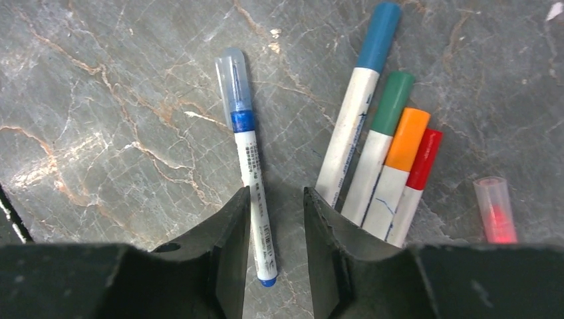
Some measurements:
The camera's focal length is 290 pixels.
the red cap at (427, 149) offset from the fingertips along pointing direction: 1.0 centimetres.
lateral move to align with the pen at (229, 66): Left by 2.6 centimetres.
the red cap at (427, 149) left-right relation to gripper: Right.
